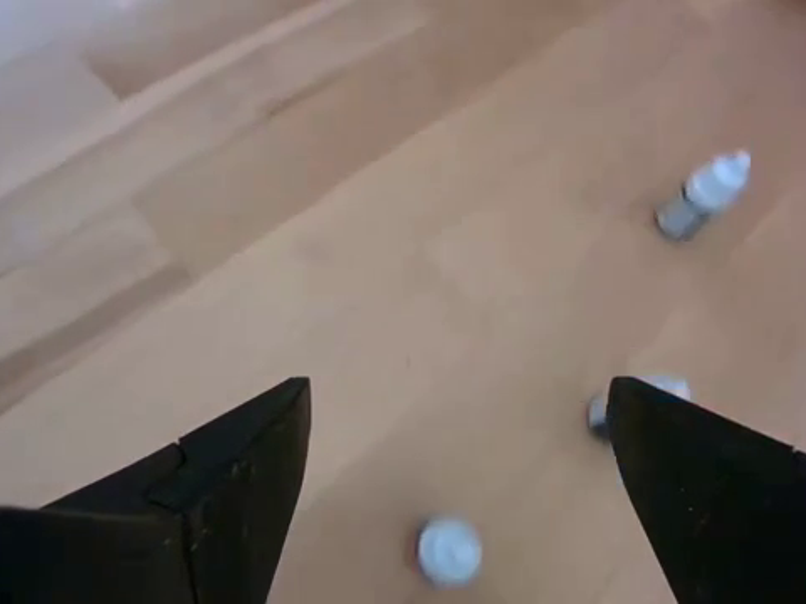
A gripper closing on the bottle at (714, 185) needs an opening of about 2 centimeters.
